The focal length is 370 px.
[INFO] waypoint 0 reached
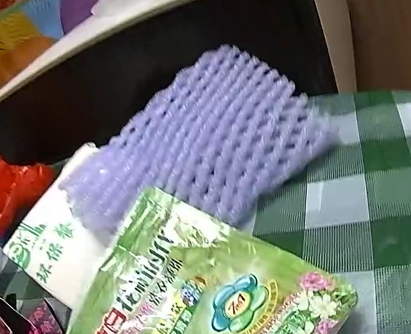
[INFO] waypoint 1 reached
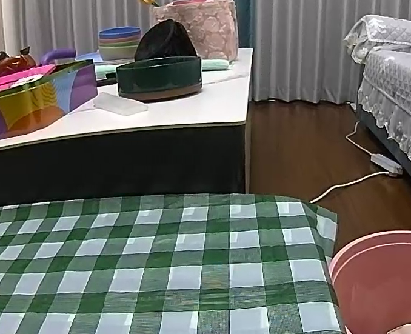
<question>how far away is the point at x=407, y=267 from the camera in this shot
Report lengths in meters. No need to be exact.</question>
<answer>The distance from the camera to the point at x=407, y=267 is 0.43 m.</answer>
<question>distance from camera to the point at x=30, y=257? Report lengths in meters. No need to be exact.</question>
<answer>The distance between the camera and the point at x=30, y=257 comes out to 0.40 m.</answer>
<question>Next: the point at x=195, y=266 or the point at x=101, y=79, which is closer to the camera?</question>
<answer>When the point at x=195, y=266 and the point at x=101, y=79 are compared by distance to the camera, the closer is the point at x=195, y=266.</answer>
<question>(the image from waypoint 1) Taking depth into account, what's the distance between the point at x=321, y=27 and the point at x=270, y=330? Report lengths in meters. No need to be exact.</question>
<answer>In the real scene, the point at x=321, y=27 and the point at x=270, y=330 are separated by 2.18 m, point to point.</answer>
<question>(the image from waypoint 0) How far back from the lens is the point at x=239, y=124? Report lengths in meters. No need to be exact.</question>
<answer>The depth of the point at x=239, y=124 is 0.21 m.</answer>
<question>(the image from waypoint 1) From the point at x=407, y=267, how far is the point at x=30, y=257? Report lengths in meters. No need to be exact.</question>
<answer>Straight-line distance, the point at x=407, y=267 to the point at x=30, y=257: 0.48 m.</answer>
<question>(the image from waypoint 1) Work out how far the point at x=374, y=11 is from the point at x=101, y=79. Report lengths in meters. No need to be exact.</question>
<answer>The point at x=374, y=11 and the point at x=101, y=79 sit about 1.85 m from each other.</answer>
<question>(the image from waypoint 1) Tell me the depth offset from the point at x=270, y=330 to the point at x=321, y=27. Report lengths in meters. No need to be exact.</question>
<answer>From the camera, the point at x=321, y=27 is more distant than the point at x=270, y=330 by 1.83 m.</answer>
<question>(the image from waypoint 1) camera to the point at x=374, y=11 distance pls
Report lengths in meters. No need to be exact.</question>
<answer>The distance from the camera to the point at x=374, y=11 is 2.01 m.</answer>
